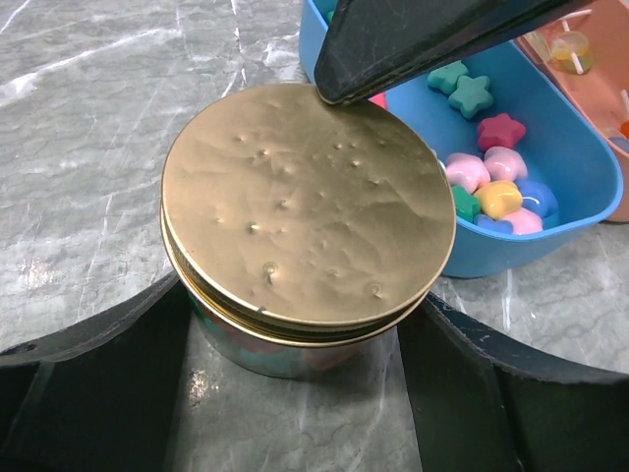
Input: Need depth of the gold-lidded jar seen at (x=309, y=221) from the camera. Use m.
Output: Around 0.099 metres
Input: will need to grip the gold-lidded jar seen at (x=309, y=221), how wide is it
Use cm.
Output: Around 8.2 centimetres
